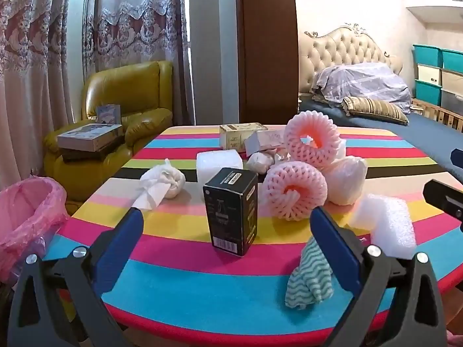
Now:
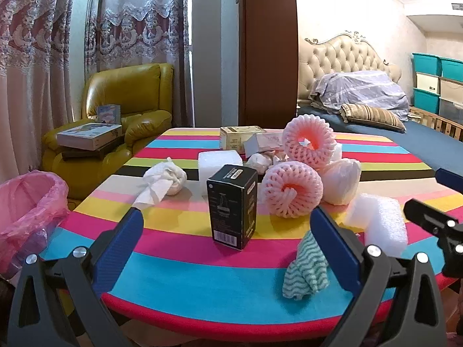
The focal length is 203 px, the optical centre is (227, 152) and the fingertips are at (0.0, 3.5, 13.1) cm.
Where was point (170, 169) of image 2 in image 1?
[167, 172]
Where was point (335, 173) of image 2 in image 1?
[340, 172]
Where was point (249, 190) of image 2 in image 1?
[249, 195]
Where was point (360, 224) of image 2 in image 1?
[367, 226]
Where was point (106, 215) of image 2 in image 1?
[103, 220]
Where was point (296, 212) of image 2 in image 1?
[299, 214]
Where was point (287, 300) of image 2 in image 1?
[290, 310]
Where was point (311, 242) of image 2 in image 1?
[315, 249]
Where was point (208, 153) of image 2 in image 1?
[207, 154]
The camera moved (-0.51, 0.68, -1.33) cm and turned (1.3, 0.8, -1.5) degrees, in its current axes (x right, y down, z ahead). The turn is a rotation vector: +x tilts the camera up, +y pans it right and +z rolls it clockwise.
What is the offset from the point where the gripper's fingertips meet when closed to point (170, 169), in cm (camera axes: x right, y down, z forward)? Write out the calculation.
In image 1: (167, 172)
Lens distortion: small
Without the rotation = (167, 172) rotated by (-1.3, -0.8, 1.5) degrees = (163, 175)
Disparity in x = 163 - 170 = -7 px, too small to triangulate
Depth ≈ 28.9 cm
Right of the camera ≈ -8.4 cm
Down from the camera ≈ 2.5 cm
Offset = (right, down, depth) - fingertips = (-8.4, 2.5, 28.9) - (0.0, 3.5, 13.1) = (-8.4, -1.0, 15.8) cm
Between the fingers? no
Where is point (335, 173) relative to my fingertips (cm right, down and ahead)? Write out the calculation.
In image 1: (340, 172)
Lens distortion: too large to triangulate
Depth ≈ 24.9 cm
Right of the camera ≈ 14.8 cm
Down from the camera ≈ 2.8 cm
Offset = (right, down, depth) - fingertips = (14.8, 2.8, 24.9) - (0.0, 3.5, 13.1) = (14.8, -0.7, 11.8) cm
Between the fingers? no
